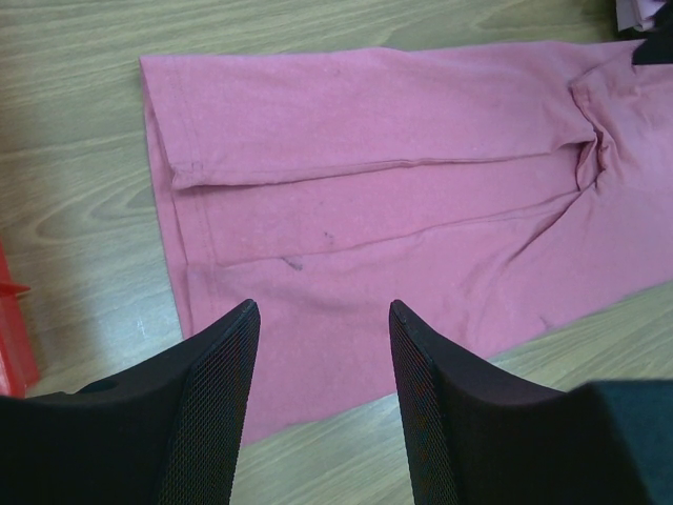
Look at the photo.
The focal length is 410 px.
<question>Could you check if the pink t-shirt at (400, 179) is closer to the camera than 20 cm? Write 1 for yes and 0 for no.</question>
<answer>0</answer>
<question>Under 3 cm from the camera, the point at (166, 377)? Write 1 for yes and 0 for no.</question>
<answer>0</answer>
<question>Find the depth of the point at (99, 396). Tell me briefly.</question>
<answer>It's roughly 6.6 cm from the lens.</answer>
